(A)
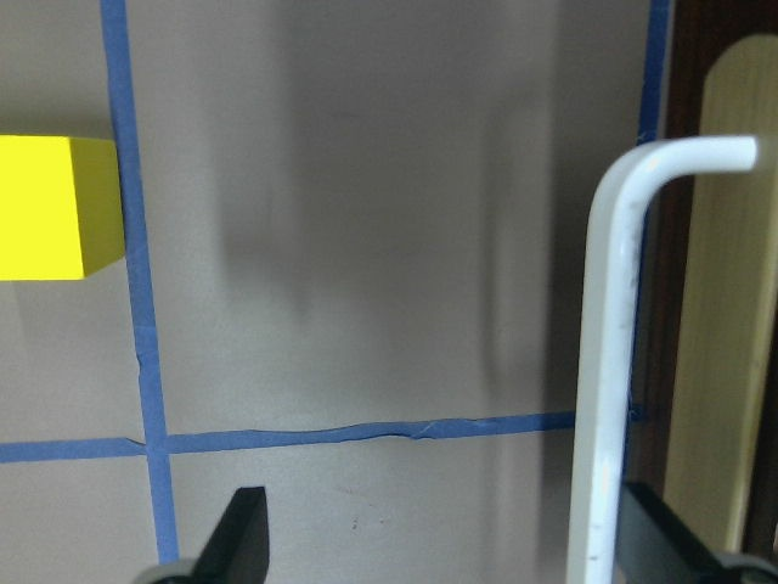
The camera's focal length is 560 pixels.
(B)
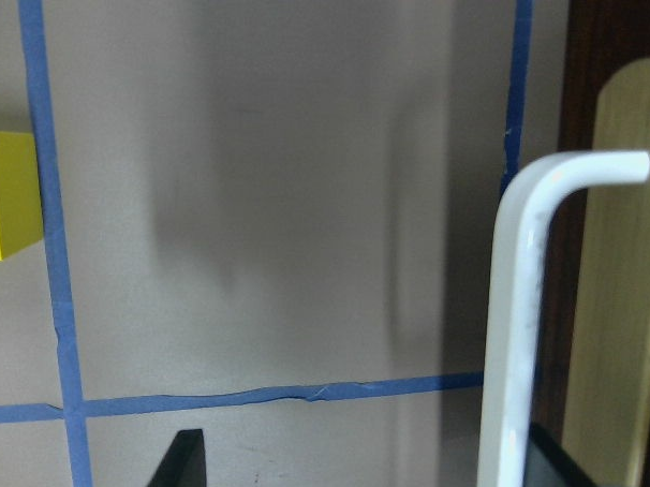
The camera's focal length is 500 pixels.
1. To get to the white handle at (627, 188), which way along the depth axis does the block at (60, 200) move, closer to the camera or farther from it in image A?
closer
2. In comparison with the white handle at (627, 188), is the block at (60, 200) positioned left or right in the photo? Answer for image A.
left
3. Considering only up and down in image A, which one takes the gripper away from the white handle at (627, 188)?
down
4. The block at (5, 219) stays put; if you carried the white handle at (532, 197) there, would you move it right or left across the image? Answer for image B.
left
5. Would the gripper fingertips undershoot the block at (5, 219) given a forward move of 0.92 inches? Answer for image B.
Yep.
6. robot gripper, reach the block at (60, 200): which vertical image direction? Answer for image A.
up
